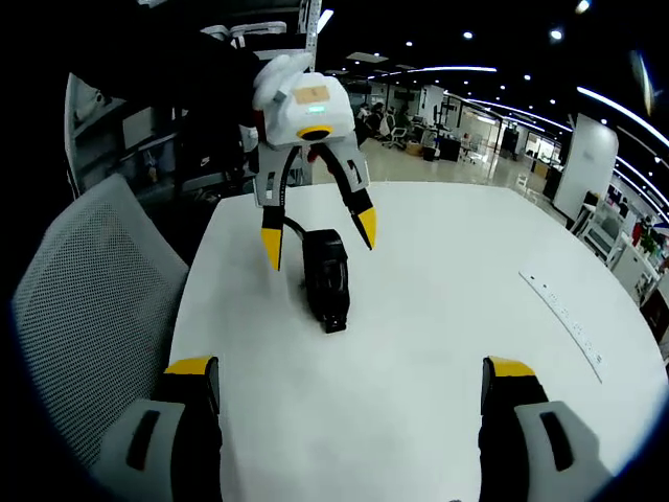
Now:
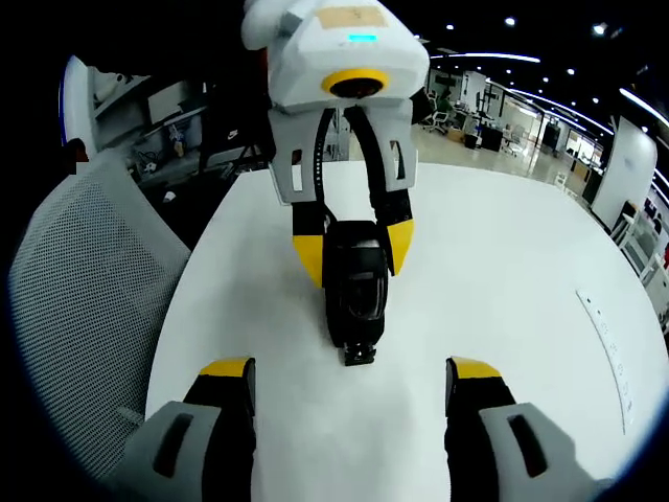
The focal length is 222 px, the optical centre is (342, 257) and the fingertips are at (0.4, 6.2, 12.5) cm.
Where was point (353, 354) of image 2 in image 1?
[330, 323]
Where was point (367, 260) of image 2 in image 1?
[333, 252]
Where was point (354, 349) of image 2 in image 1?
[331, 319]
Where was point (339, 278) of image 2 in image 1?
[315, 265]
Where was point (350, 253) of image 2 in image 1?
[320, 249]
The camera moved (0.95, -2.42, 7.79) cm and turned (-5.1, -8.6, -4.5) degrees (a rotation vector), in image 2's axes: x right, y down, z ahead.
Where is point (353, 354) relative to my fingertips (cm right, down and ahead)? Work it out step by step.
Match in image 1: (330, 323)
Lens distortion: small
With the camera's turn undone = (330, 323) rotated by (5.1, 8.6, 4.5) degrees = (359, 302)
Shift in y = 302 − 354 = -52 px
Pixels from centre = 302 − 257 = 45 px
Depth = (focal length × move down − pixels from centre × move ahead) ÷ shift = (222 × (-2.42) − 45 × 7.79) ÷ (-52) = (-537.24 − 350.55) ÷ (-52) = -887.79 ÷ (-52) = 17.1 cm
Right of the camera ≈ 0.8 cm
Down from the camera ≈ 8.0 cm
From the fingertips = (right, down, depth) − fingertips = (0.8, 8.0, 17.1) − (0.4, 6.2, 12.5) = (0.4, 1.8, 4.6) cm
Is that point where the fingertips would close? no
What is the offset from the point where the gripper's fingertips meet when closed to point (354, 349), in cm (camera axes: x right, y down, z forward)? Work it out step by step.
Match in image 1: (331, 319)
Lens distortion: small
With the camera's turn undone = (331, 319) rotated by (5.1, 8.6, 4.5) degrees = (360, 299)
Shift in y = 299 − 349 = -50 px
Pixels from centre = 299 − 257 = 42 px
Depth = (focal length × move down − pixels from centre × move ahead) ÷ shift = (222 × (-2.42) − 42 × 7.79) ÷ (-50) = (-537.24 − 327.18) ÷ (-50) = -864.42 ÷ (-50) = 17.3 cm
Right of the camera ≈ 1.0 cm
Down from the camera ≈ 7.7 cm
From the fingertips = (right, down, depth) − fingertips = (1.0, 7.7, 17.3) − (0.4, 6.2, 12.5) = (0.6, 1.5, 4.8) cm
Is that point where the fingertips would close? no
